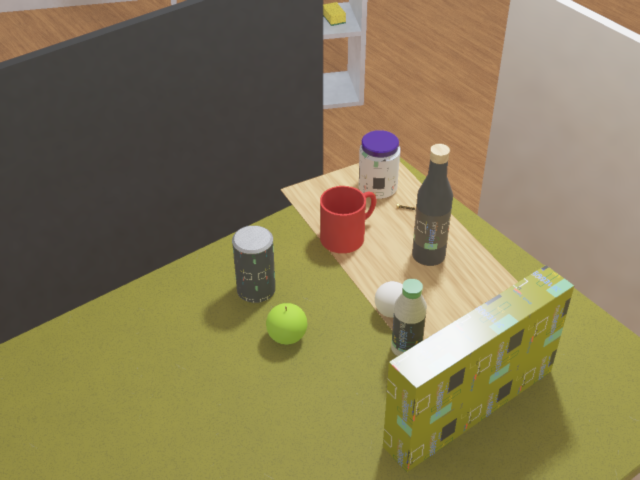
Input: depth of the box at (x=473, y=366)
Use a full sentence.
Output: From where the picture was taken, the box at (x=473, y=366) is about 3.9 feet away.
Input: depth of the bottle at (x=408, y=317)
Use a full sentence.
Output: From where the picture was taken, the bottle at (x=408, y=317) is about 4.4 feet away.
Input: depth of the can at (x=254, y=264)
Use a full sentence.
Output: From where the picture was taken, the can at (x=254, y=264) is about 4.7 feet away.
Input: depth of the surface at (x=303, y=267)
Use a full sentence.
Output: From where the picture was taken, the surface at (x=303, y=267) is about 5.1 feet away.
Input: depth of the surface at (x=530, y=475)
Use a full sentence.
Output: From where the picture was taken, the surface at (x=530, y=475) is about 4.1 feet away.
Input: depth of the surface at (x=467, y=411)
Use a full sentence.
Output: From where the picture was taken, the surface at (x=467, y=411) is about 4.2 feet away.
Input: Please give distance of the bottle at (x=408, y=317) from the surface at (x=369, y=138). Use a full sentence.
Output: As the crow flies, the bottle at (x=408, y=317) to the surface at (x=369, y=138) is 1.4 feet.
Input: What's the distance to the mug at (x=344, y=226) from the camera position? Use a full sentence.
Output: Measured from the camera, the mug at (x=344, y=226) is 5.0 feet away.
